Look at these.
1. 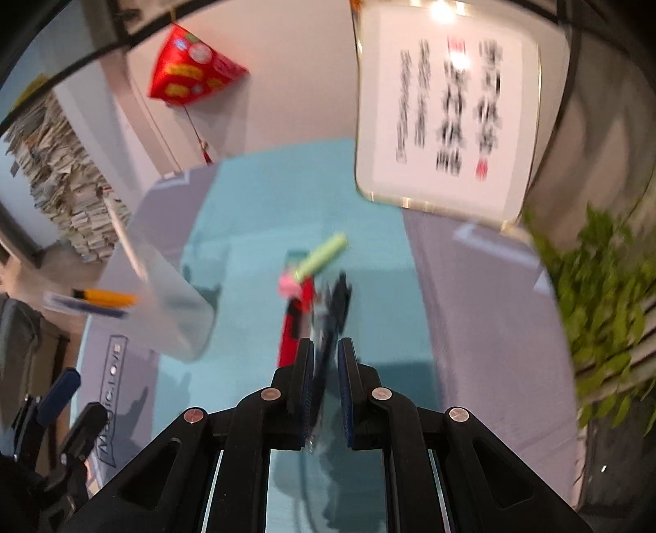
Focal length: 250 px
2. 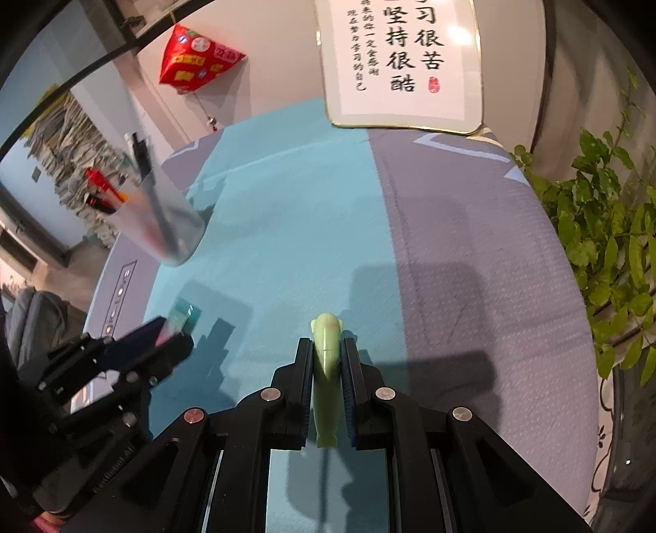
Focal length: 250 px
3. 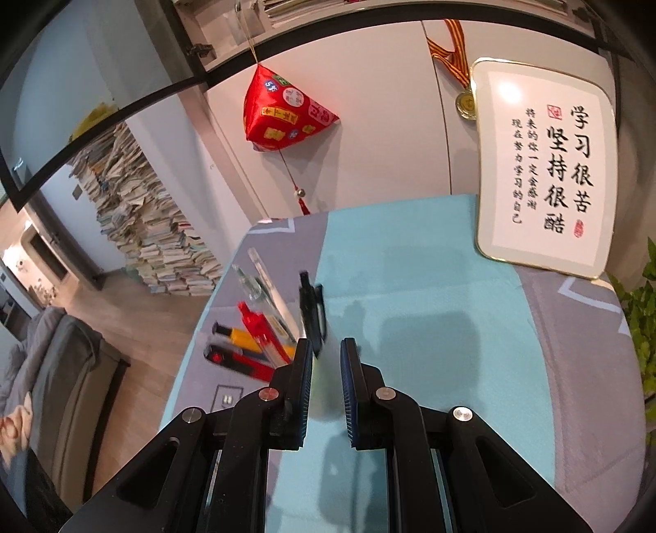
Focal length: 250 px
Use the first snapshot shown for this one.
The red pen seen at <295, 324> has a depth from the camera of 199 mm.
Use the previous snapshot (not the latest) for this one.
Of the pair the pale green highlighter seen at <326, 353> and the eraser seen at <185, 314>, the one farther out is the eraser.
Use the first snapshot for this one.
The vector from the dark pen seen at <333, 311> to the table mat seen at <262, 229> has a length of 131 mm.
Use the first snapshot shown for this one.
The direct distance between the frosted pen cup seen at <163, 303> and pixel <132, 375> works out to 131 mm.
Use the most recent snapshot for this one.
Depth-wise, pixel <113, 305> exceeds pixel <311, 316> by 1507 mm.
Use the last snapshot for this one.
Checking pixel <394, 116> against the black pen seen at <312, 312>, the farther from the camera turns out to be pixel <394, 116>.
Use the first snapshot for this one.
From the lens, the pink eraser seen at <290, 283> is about 216 mm away.
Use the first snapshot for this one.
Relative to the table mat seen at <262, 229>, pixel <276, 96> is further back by 172 mm.
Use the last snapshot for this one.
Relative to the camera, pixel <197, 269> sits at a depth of 1083 mm.
